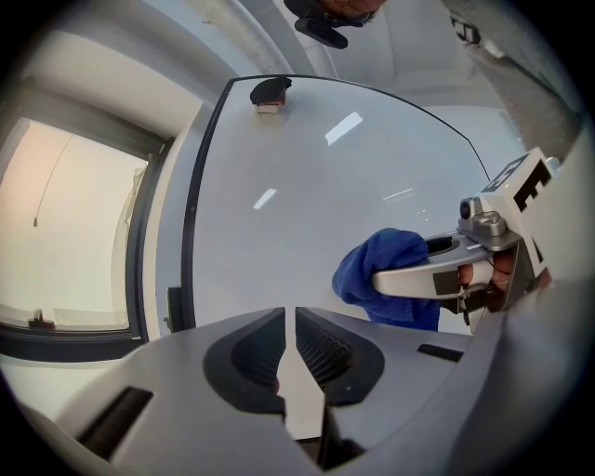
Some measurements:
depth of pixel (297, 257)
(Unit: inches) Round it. 7 inches
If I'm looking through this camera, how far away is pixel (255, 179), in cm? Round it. 20 centimeters
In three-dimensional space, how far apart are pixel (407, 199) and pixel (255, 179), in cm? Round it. 26 centimeters
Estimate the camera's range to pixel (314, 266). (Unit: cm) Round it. 18 centimeters
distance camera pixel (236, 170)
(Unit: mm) 199 millimeters
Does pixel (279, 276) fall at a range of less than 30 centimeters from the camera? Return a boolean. true
